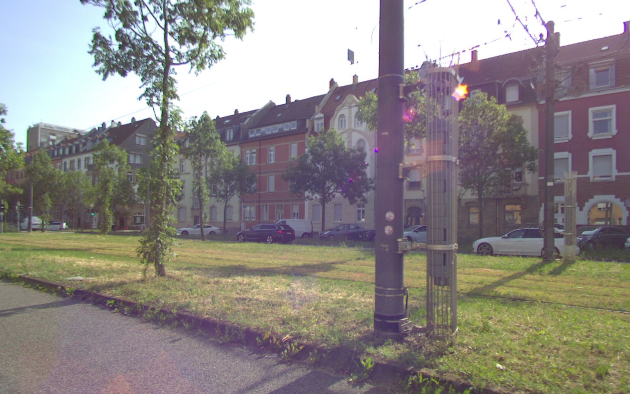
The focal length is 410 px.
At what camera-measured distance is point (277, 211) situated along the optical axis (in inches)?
1975

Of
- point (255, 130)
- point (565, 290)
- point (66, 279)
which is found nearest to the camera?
point (565, 290)

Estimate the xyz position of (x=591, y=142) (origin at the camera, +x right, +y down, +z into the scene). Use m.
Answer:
(20.60, -3.95, 30.54)

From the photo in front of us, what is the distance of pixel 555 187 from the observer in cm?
1410

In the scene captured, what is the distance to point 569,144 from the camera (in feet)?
103

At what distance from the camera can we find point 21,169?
1804cm

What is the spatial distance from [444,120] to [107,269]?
33.3 feet

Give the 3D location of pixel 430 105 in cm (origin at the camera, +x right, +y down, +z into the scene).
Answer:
(129, -98, 455)

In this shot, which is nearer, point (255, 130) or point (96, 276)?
point (96, 276)

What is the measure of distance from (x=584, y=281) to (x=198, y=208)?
181ft

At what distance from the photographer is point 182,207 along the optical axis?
203 feet

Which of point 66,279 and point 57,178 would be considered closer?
point 66,279

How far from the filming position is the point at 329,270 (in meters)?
11.9

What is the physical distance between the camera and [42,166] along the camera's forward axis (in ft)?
136

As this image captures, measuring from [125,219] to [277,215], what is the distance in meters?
38.1

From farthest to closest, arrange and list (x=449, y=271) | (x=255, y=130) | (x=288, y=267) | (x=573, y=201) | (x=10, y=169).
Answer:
(x=255, y=130)
(x=573, y=201)
(x=10, y=169)
(x=288, y=267)
(x=449, y=271)

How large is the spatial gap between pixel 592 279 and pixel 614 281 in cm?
47

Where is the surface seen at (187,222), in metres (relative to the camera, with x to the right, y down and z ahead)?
(-19.00, 3.61, 60.91)

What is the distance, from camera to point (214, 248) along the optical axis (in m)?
22.5

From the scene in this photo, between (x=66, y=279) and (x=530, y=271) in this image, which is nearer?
(x=66, y=279)

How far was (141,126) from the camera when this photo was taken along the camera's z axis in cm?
8004

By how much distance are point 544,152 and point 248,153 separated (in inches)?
1683

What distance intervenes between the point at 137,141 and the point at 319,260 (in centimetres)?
7147
